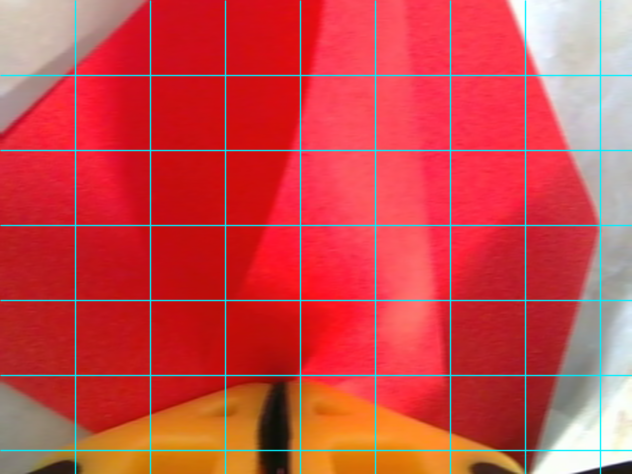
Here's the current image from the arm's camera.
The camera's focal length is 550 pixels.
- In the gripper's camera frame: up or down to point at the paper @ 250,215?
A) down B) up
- B) up
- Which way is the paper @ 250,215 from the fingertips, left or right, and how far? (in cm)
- 0.3 centimetres left
